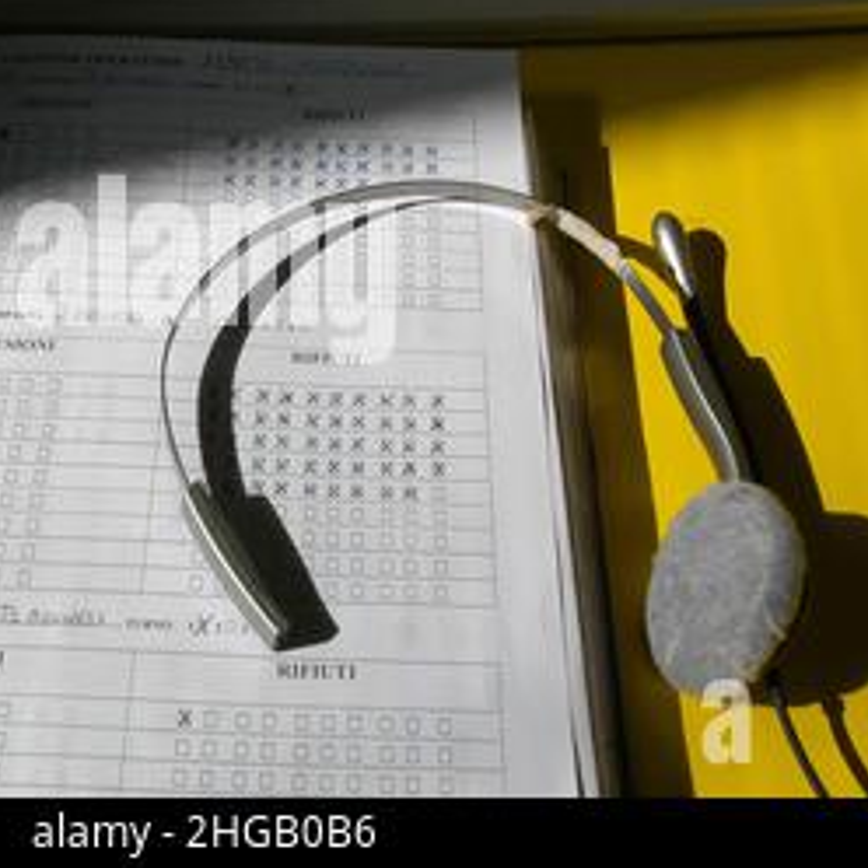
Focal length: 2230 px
(1) From this vantage point, how far off is the foam ear cushion?
Options: 42.0 inches | 21.4 inches | 10.9 inches
Solution: 21.4 inches
(2) what's the real distance the foam ear cushion seen at x=726, y=586 to the telephone headset seen at x=701, y=551
Solution: 0.5 inches.
(3) what is distance between the printed form seen at x=64, y=488 and the headset headband seen at x=250, y=516
Options: 1.9 inches | 7.1 inches | 3.7 inches | 13.6 inches
Solution: 1.9 inches
(4) I want to know how far the telephone headset is from the camera.
Options: 134.0 inches | 39.9 inches | 73.1 inches | 21.7 inches
Solution: 21.7 inches
